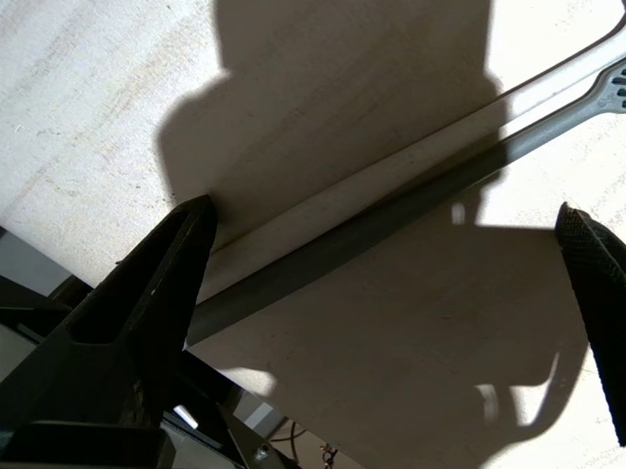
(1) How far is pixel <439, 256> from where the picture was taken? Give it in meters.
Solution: About 0.120 m from the camera.
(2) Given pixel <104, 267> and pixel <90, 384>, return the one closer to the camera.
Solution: Pixel <90, 384>, it seems.
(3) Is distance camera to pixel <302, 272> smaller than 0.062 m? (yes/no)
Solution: no
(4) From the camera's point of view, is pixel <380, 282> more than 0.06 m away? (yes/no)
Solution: yes
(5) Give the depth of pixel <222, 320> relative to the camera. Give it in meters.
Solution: I'd estimate 0.140 m.
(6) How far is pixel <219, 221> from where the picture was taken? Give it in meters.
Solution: Roughly 0.129 m.
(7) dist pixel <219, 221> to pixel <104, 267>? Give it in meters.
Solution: Best guess: 0.040 m.
